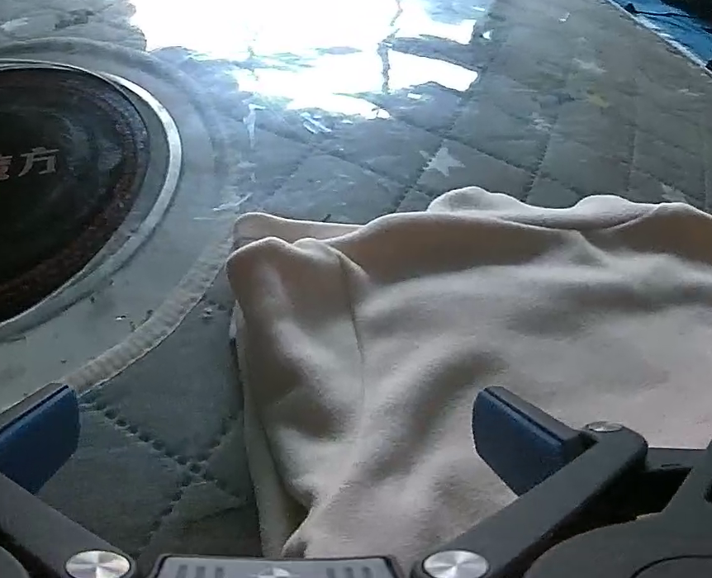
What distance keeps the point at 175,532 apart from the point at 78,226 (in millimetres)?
148

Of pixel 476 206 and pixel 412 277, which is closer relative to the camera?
pixel 412 277

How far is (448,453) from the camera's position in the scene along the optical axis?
173 millimetres

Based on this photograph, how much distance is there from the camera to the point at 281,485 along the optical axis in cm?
17.3

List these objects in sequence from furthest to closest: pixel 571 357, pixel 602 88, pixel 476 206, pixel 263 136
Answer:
pixel 602 88 > pixel 263 136 > pixel 476 206 > pixel 571 357

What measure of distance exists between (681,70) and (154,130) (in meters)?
0.46

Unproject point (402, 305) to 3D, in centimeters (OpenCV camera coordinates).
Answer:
(1.6, 0.6, 20.8)

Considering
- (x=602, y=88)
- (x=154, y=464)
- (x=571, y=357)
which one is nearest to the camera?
(x=154, y=464)

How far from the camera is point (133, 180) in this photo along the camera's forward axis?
277 mm

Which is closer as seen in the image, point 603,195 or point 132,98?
point 603,195

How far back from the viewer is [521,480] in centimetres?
12.2

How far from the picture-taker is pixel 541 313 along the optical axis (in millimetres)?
216

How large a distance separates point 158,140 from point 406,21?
23.9 centimetres

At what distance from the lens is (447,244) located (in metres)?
0.23

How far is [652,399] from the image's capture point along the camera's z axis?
0.20m

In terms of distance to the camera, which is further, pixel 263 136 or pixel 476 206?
pixel 263 136

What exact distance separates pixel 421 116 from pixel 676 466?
28.3cm

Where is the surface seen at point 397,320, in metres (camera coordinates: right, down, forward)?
(0.014, 0.011, 0.203)

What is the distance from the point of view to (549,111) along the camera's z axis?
1.218 ft

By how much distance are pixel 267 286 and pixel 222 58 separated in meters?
0.23

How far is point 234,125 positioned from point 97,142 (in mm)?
73

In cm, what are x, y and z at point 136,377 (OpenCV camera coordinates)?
(-7.5, 3.2, 20.1)

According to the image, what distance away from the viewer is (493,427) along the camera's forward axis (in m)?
0.14
